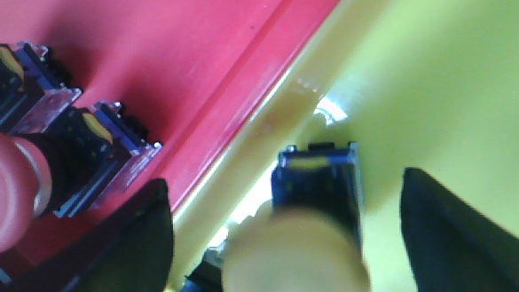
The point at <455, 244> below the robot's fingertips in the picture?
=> Yes.
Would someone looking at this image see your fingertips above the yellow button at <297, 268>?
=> Yes.
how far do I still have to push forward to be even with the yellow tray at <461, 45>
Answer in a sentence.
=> The fingertips would draw even with the yellow tray at <461, 45> after a forward move of 6.4 cm.
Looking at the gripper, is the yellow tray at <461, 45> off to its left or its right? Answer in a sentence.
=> Relative to the end effector, the yellow tray at <461, 45> falls on the right.
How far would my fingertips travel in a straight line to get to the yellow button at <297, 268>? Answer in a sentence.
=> The Euclidean distance from the gripper fingertips to the yellow button at <297, 268> is 1.7 cm.
